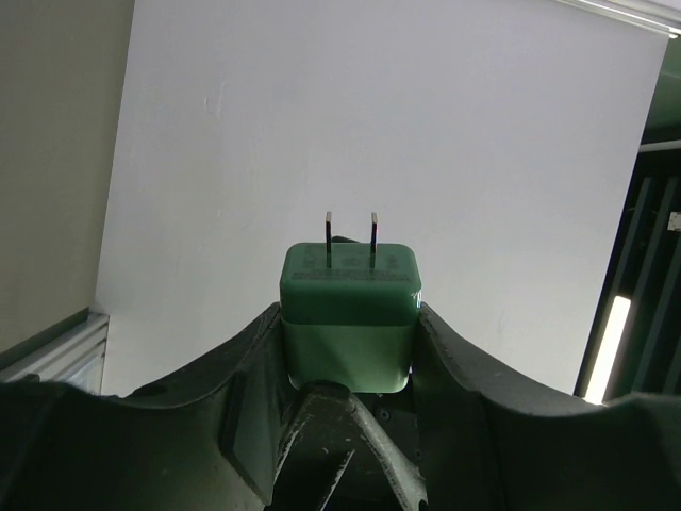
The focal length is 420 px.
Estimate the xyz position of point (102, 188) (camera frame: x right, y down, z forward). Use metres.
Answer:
(-0.375, -0.103, 0.635)

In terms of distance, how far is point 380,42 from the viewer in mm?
711

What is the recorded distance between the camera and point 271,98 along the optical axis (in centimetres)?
70.6

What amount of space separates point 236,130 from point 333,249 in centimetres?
64.5

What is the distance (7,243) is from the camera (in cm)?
44.1

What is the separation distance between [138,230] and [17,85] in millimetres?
332

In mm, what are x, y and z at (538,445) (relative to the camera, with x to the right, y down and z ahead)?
(23, 22, 48)

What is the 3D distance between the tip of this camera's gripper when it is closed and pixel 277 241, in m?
0.612

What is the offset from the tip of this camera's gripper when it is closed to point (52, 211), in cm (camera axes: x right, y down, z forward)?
(-36.6, -7.5, 36.2)

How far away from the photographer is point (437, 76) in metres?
0.731

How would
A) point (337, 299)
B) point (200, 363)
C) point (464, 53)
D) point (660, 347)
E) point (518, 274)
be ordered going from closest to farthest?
1. point (200, 363)
2. point (337, 299)
3. point (464, 53)
4. point (518, 274)
5. point (660, 347)

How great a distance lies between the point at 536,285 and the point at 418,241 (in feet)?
0.854

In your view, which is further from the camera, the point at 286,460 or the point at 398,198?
the point at 398,198

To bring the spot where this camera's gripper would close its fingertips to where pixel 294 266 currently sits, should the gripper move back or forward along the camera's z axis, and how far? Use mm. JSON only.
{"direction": "back", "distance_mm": 30}

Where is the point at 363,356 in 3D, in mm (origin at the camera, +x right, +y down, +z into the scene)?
(5, 30, 125)

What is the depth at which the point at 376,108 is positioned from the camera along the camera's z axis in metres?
0.728

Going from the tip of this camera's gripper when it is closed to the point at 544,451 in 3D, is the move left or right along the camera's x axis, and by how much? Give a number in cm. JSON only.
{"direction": "right", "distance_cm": 2.2}

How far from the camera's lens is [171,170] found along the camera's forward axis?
0.707 meters

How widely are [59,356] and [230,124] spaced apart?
442 millimetres

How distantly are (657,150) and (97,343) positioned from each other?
2.742m

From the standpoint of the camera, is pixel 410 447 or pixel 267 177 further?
pixel 267 177

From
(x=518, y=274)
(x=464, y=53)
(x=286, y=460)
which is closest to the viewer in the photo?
(x=286, y=460)

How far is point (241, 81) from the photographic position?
27.42 inches

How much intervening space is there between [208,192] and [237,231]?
3.32 inches

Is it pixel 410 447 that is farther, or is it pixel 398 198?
pixel 398 198

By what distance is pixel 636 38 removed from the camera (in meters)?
0.761

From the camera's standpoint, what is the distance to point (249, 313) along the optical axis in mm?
762
